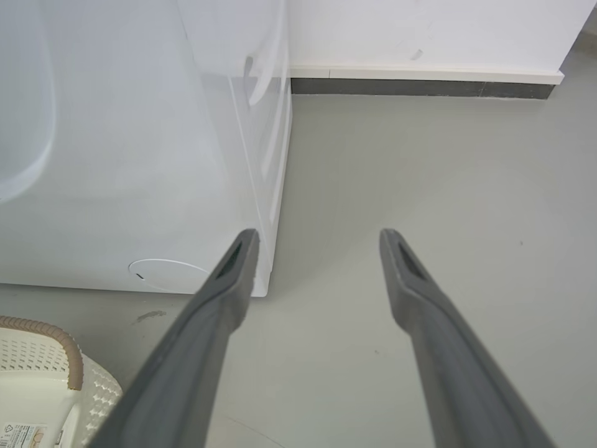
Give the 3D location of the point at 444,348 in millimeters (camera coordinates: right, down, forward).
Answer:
(33, 28, 67)

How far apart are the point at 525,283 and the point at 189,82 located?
554 millimetres

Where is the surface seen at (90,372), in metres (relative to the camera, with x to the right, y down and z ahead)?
(-0.208, 0.149, 0.309)

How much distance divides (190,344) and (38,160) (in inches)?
11.12

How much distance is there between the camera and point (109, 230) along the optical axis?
323mm

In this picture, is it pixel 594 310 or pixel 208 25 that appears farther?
pixel 594 310

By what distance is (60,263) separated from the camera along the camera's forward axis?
402mm

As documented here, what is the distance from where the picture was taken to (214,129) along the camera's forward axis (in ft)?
0.699

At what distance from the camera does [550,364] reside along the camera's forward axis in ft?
1.321

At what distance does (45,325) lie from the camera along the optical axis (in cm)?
31.1

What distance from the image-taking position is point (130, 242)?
34.0 centimetres

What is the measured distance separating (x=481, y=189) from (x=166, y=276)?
23.23 inches

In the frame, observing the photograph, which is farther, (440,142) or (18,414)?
(440,142)

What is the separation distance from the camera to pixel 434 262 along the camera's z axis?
1.658 ft

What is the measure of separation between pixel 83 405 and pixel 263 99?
0.375 m

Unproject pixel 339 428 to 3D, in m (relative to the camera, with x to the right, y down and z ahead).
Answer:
(0.052, 0.258, 0.380)

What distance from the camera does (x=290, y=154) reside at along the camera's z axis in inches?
26.88

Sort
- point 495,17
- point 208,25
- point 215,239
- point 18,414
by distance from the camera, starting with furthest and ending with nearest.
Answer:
point 495,17 → point 18,414 → point 215,239 → point 208,25

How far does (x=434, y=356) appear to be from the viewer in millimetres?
67

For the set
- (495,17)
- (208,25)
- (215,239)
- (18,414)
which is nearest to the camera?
(208,25)

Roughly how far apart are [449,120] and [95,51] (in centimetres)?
74.9

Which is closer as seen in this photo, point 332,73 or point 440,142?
point 440,142

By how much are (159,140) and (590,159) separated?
0.854 meters
